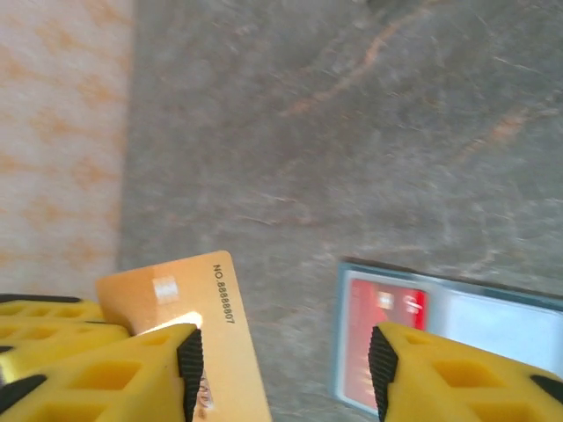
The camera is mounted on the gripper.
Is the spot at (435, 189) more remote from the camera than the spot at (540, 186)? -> yes
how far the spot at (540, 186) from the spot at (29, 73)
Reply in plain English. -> distance from the spot at (540, 186) to the spot at (29, 73) is roughly 663 mm
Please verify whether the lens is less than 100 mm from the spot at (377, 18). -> no
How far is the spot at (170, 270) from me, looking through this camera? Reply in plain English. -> The distance from the camera to the spot at (170, 270) is 134 mm.
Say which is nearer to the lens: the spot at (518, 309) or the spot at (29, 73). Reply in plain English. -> Of the spot at (518, 309) and the spot at (29, 73), the camera is closer to the spot at (518, 309).
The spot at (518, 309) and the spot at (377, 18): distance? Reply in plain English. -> A string stretched from the spot at (518, 309) to the spot at (377, 18) would measure 218 mm.
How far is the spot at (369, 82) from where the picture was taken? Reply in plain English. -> The distance from the camera to the spot at (369, 82) is 260 mm.
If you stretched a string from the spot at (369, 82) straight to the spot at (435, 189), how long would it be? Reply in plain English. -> The straight-line distance between the spot at (369, 82) and the spot at (435, 189) is 97 mm.
